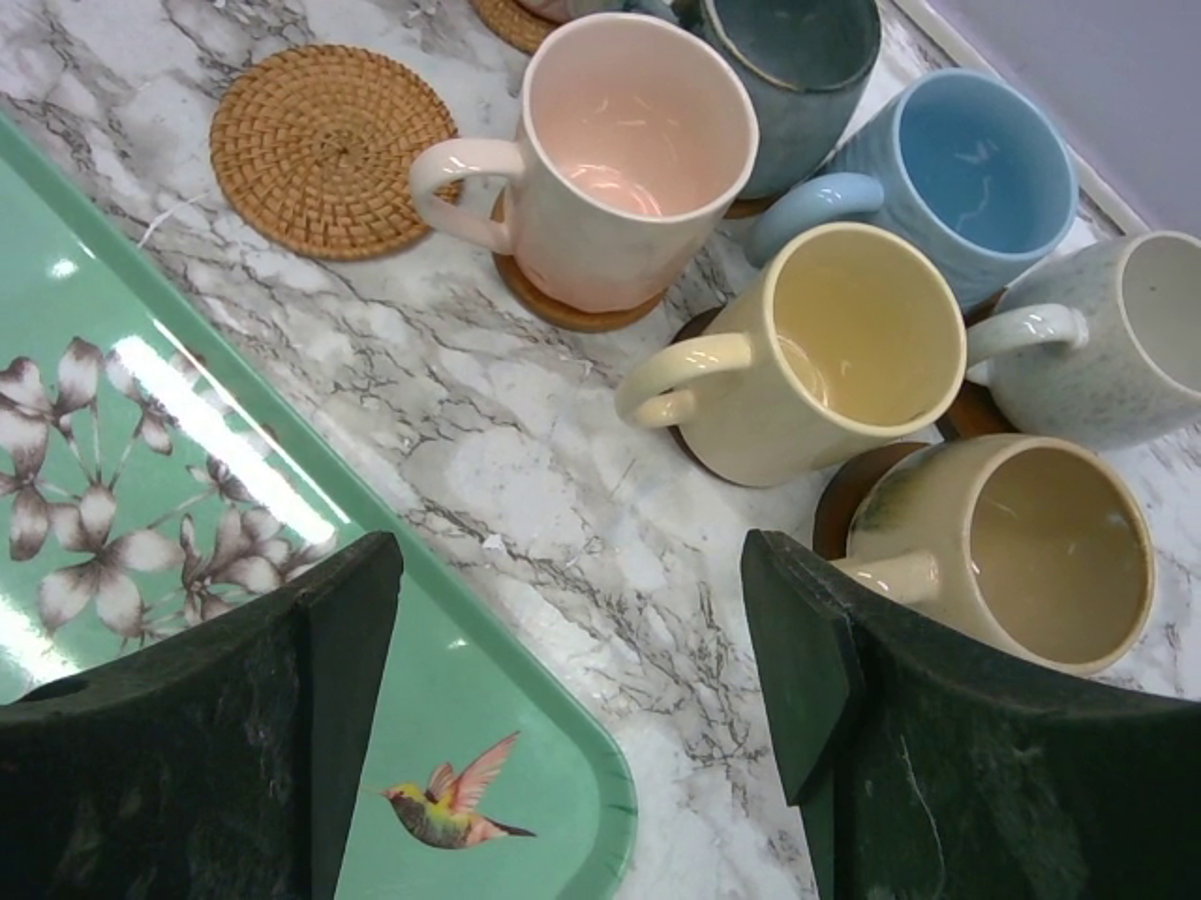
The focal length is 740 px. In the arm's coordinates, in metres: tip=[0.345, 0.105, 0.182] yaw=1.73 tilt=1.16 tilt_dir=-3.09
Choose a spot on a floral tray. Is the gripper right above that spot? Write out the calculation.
Floral tray: pixel (169, 492)
Spot straight below the gripper: (487, 599)
Offset right in the image: about -0.120 m
Offset up in the image: about 0.041 m
Image right, in the arm's axes = (cos(yaw), sin(yaw)) = (cos(1.73), sin(1.73)) = (-0.159, 0.987)
Image up, in the arm's axes = (-sin(yaw), cos(yaw)) = (-0.987, -0.159)
Move = offset right * image right + offset up * image up = -0.120 * (-0.159, 0.987) + 0.041 * (-0.987, -0.159) = (-0.021, -0.125) m
Target = tip + move = (0.345, 0.105) + (-0.021, -0.125) = (0.324, -0.020) m
Length of the move = sqrt((-0.021)^2 + (-0.125)^2) = 0.127 m
Lined up (within 0.02 m)? 0.127 >= 0.02, so no
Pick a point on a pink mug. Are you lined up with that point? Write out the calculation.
Pink mug: pixel (627, 164)
Spot straight below the gripper: (487, 599)
Offset right in the image: about 0.053 m
Offset up in the image: about 0.188 m
Image right, in the arm's axes = (cos(yaw), sin(yaw)) = (cos(1.73), sin(1.73)) = (-0.159, 0.987)
Image up, in the arm's axes = (-sin(yaw), cos(yaw)) = (-0.987, -0.159)
Move = offset right * image right + offset up * image up = 0.053 * (-0.159, 0.987) + 0.188 * (-0.987, -0.159) = (-0.194, 0.022) m
Target = tip + move = (0.345, 0.105) + (-0.194, 0.022) = (0.151, 0.127) m
Length of the move = sqrt((-0.194)^2 + 0.022^2) = 0.195 m
Lined up (within 0.02 m)? 0.195 >= 0.02, so no
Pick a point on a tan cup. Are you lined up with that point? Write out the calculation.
Tan cup: pixel (1006, 535)
Spot straight below the gripper: (487, 599)
Offset right in the image: about 0.224 m
Offset up in the image: about 0.027 m
Image right, in the arm's axes = (cos(yaw), sin(yaw)) = (cos(1.73), sin(1.73)) = (-0.159, 0.987)
Image up, in the arm's axes = (-sin(yaw), cos(yaw)) = (-0.987, -0.159)
Move = offset right * image right + offset up * image up = 0.224 * (-0.159, 0.987) + 0.027 * (-0.987, -0.159) = (-0.062, 0.217) m
Target = tip + move = (0.345, 0.105) + (-0.062, 0.217) = (0.283, 0.322) m
Length of the move = sqrt((-0.062)^2 + 0.217^2) = 0.226 m
Lined up (within 0.02 m)? 0.226 >= 0.02, so no
